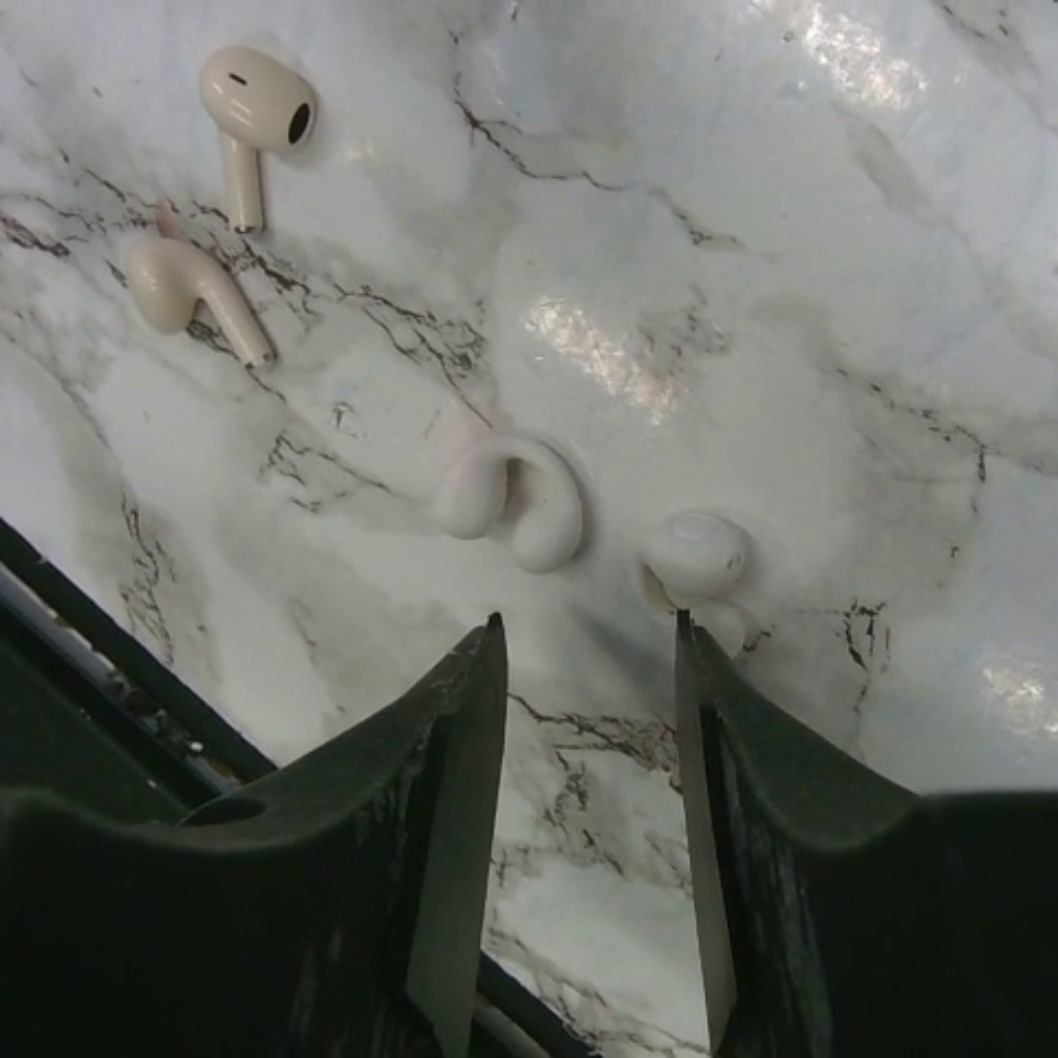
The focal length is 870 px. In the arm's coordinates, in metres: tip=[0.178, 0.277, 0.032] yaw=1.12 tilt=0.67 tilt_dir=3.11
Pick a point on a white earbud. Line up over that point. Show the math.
White earbud: pixel (263, 104)
Where the gripper would land: (624, 609)
Error right in the picture ≈ -0.061 m
Error up in the picture ≈ 0.092 m
Picture right, in the arm's axes = (cos(yaw), sin(yaw)) = (cos(1.12), sin(1.12)) = (0.436, 0.900)
Picture up, in the arm's axes = (-sin(yaw), cos(yaw)) = (-0.900, 0.436)
Move = error right × picture right + error up × picture up = -0.061 × (0.436, 0.900) + 0.092 × (-0.900, 0.436) = (-0.109, -0.015) m
New position = tip + move = (0.178, 0.277) + (-0.109, -0.015) = (0.069, 0.262) m
Length of the move = √((-0.109)² + (-0.015)²) = 0.110 m
Lined up before the move (within 0.02 m)? 0.110 ≥ 0.02, so no
